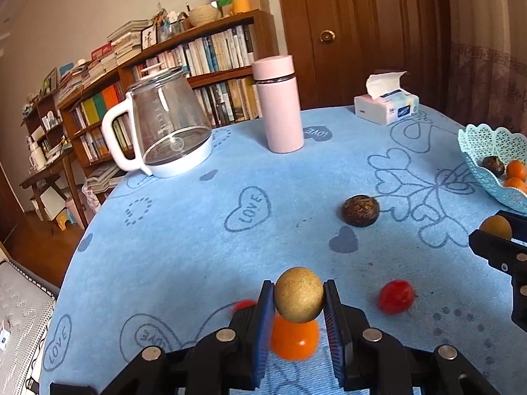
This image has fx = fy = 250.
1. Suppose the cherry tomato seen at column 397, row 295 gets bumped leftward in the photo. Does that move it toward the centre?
yes
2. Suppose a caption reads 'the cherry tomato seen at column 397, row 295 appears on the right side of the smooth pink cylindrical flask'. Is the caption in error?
no
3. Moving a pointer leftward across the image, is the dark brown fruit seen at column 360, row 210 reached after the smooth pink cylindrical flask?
no
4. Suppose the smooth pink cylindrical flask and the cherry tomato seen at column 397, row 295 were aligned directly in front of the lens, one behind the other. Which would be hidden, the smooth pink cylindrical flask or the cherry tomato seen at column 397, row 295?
the smooth pink cylindrical flask
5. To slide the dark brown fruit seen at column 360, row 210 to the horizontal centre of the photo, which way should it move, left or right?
left
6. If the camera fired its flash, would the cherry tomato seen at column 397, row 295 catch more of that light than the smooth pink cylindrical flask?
yes
